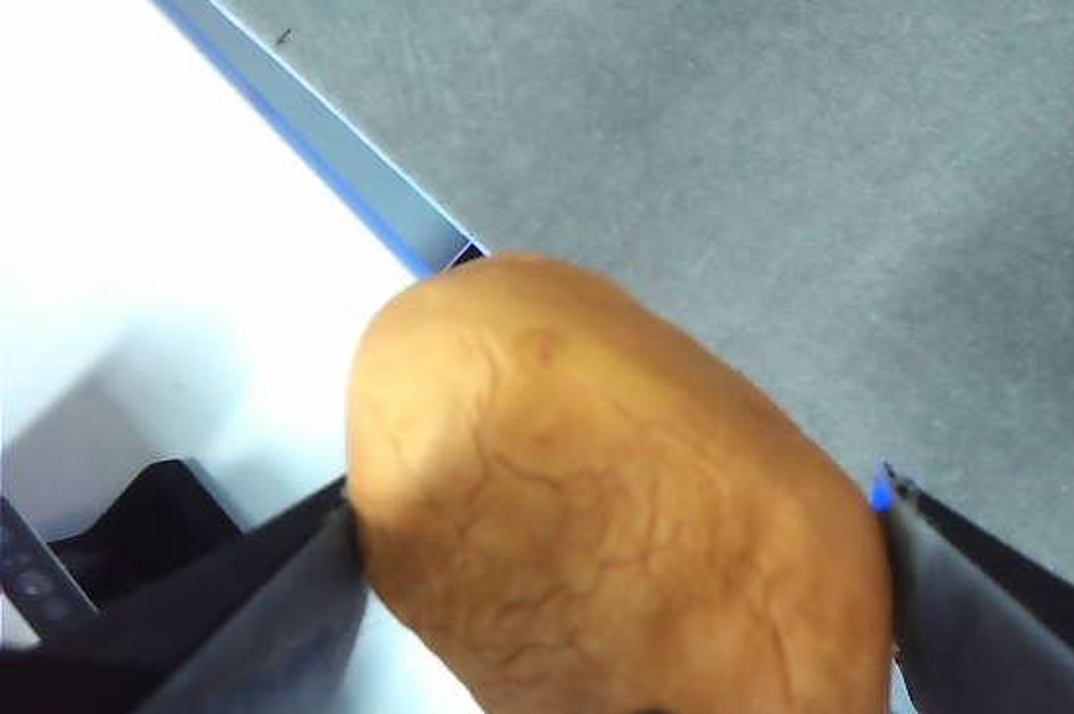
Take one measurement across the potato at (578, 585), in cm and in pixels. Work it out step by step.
True size ≈ 5.0 cm
Edge pixels: (474, 695), (762, 394)
Size in pixels = √((762 − 474)² + (695 − 394)²) = 417 px
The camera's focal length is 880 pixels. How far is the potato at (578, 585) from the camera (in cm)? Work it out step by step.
Depth = focal length × true size ÷ size in pixels = 880 × 5.0 ÷ 417 = 10.6 cm
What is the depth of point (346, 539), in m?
0.111
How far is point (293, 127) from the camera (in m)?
0.370
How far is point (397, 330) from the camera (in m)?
0.110
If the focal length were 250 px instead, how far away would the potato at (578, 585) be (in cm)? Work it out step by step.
Depth = focal length × true size ÷ size in pixels = 250 × 5.0 ÷ 417 = 3.0 cm
